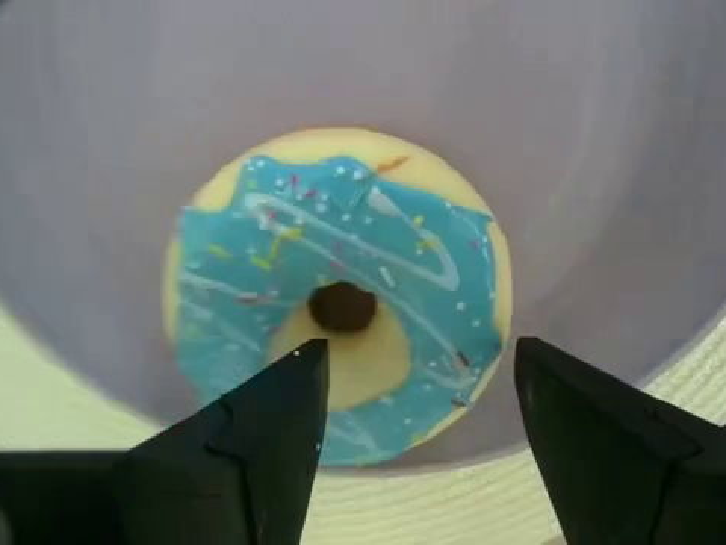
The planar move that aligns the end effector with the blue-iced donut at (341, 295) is 2.0 centimetres to the left and 1.3 centimetres up.
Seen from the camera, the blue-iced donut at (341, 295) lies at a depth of 11.3 centimetres.
